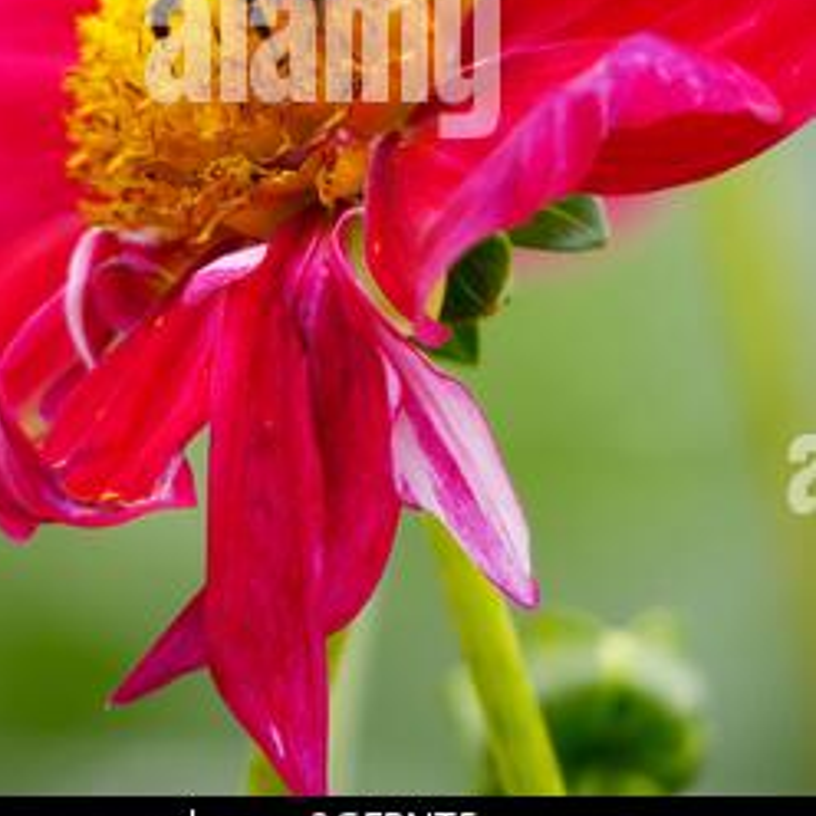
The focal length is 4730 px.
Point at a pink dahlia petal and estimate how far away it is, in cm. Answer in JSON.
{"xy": [271, 528], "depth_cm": 28.9}
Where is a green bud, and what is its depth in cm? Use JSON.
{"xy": [610, 705], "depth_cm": 31.1}
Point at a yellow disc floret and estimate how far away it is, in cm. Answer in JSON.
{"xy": [255, 133], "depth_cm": 31.7}
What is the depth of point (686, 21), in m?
0.30
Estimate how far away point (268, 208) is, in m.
0.32
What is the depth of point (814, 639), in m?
0.38
